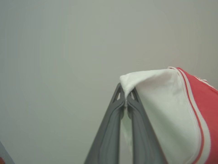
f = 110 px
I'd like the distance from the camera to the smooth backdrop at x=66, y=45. about 33.3 centimetres
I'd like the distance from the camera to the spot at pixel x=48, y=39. about 33.1 centimetres
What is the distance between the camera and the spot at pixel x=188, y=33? about 31.7 centimetres
